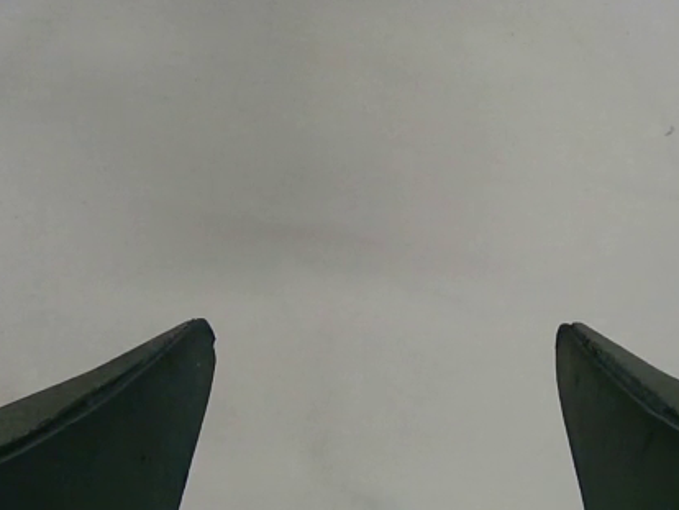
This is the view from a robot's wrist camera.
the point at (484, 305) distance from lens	343 mm
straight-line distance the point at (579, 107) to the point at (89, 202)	226 mm
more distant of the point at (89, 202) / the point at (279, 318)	the point at (279, 318)
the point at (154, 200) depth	281 mm
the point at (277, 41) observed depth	263 mm
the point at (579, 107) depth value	304 mm
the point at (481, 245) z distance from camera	327 mm
